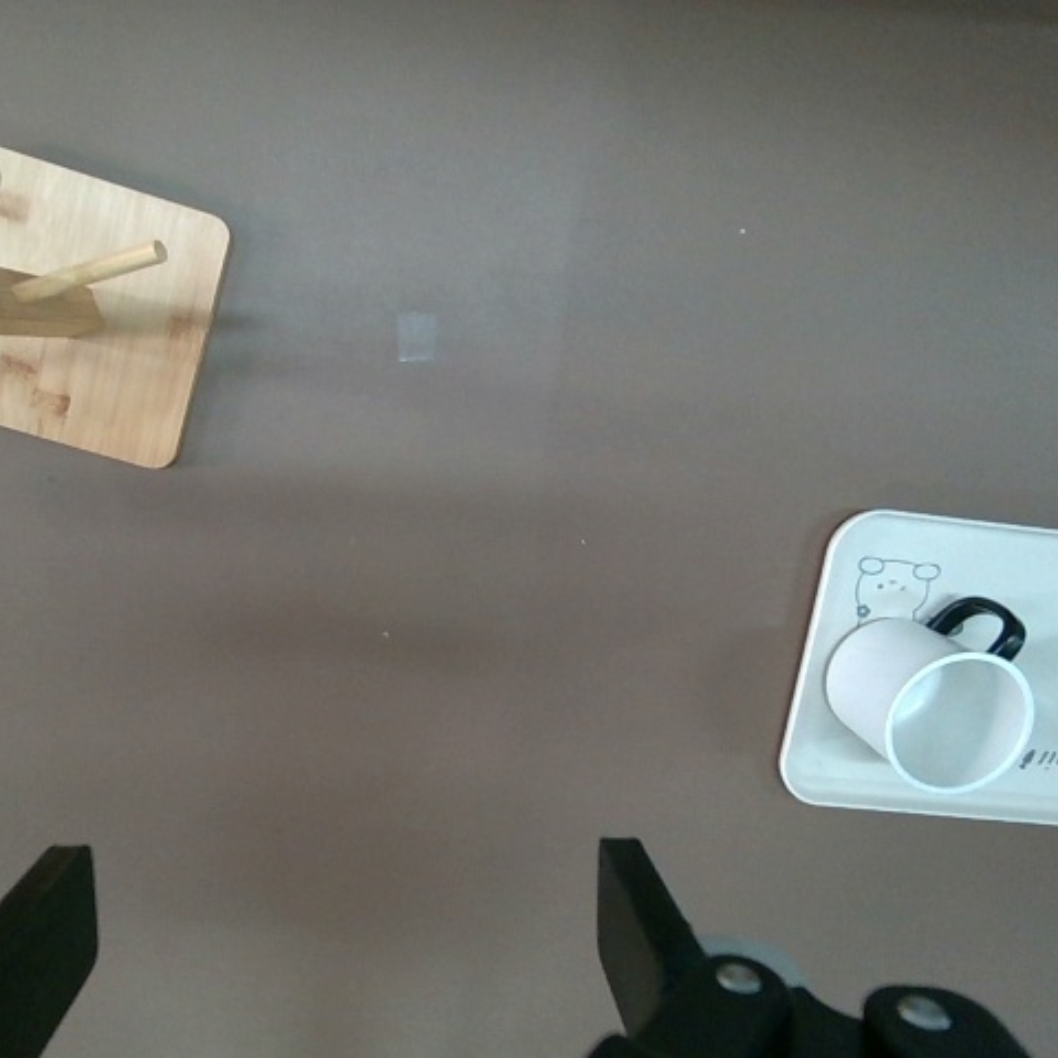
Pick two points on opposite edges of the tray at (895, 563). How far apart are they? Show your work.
Actual span ≈ 21.9 cm
Edge pixels: (940, 813), (964, 521)
Span in pixels = √((964 − 940)² + (813 − 521)²) = 293 px
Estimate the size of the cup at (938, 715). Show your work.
Actual span ≈ 11.0 cm
Edge pixels: (915, 622), (958, 793)
Span in pixels = √((958 − 915)² + (793 − 622)²) = 176 px
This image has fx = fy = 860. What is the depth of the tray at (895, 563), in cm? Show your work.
Depth = focal length × actual span / span in pixels = 860 × 21.9 / 293 = 64.3 cm
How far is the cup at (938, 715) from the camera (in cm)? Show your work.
Depth = focal length × actual span / span in pixels = 860 × 11.0 / 176 = 53.8 cm
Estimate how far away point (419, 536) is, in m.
0.568
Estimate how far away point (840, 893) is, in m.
0.642
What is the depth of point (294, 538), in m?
0.564
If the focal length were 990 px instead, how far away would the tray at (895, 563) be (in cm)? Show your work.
Depth = focal length × actual span / span in pixels = 990 × 21.9 / 293 = 74.0 cm
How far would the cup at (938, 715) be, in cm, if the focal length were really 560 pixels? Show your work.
Depth = focal length × actual span / span in pixels = 560 × 11.0 / 176 = 35.0 cm
